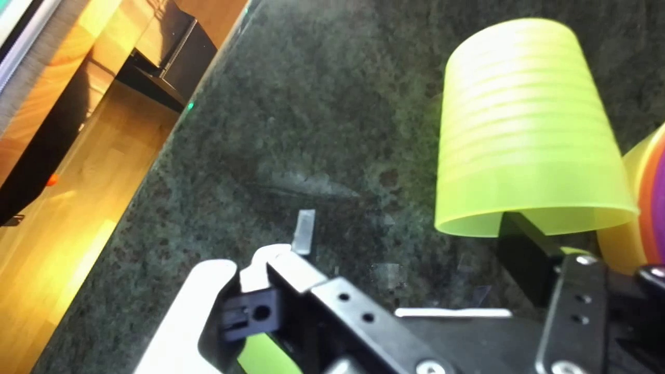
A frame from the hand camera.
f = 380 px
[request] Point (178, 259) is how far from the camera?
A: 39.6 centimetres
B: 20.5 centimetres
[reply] B
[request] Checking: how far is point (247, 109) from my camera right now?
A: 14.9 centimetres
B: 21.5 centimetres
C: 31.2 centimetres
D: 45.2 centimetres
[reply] B
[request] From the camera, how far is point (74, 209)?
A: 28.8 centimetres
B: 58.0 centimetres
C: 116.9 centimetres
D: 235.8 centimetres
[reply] C
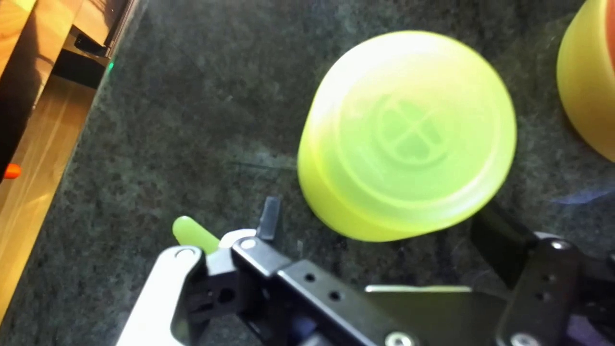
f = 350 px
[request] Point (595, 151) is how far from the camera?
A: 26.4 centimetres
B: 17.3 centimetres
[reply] B
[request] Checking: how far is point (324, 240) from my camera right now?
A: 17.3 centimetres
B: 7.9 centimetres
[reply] A
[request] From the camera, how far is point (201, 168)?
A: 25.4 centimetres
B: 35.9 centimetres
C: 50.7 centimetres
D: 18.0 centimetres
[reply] D
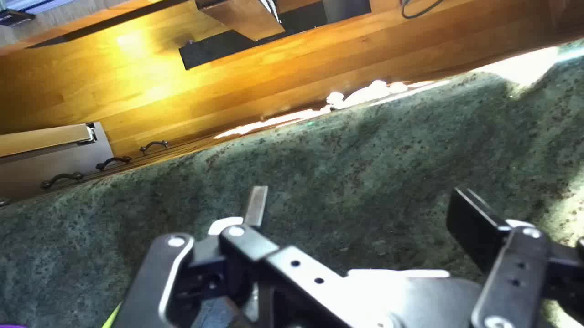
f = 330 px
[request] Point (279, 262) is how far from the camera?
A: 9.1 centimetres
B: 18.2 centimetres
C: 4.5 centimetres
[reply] A
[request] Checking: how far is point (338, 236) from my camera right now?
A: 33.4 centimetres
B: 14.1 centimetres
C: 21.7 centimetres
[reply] A
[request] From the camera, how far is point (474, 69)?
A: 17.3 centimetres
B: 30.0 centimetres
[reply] B
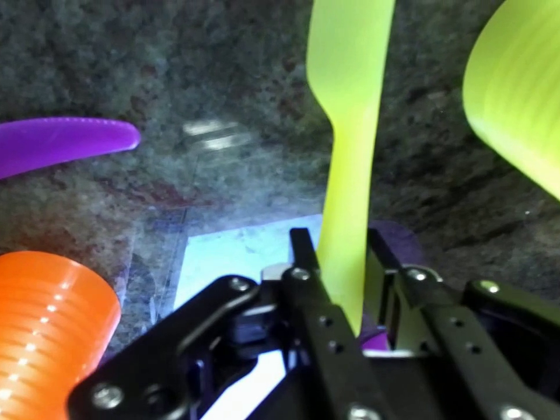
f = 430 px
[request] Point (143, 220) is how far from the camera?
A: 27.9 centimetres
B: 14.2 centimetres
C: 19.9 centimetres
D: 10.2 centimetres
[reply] C
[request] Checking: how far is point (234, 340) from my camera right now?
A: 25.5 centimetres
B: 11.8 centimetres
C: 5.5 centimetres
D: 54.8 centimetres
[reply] B
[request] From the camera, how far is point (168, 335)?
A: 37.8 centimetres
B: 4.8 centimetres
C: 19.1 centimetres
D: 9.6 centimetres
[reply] D
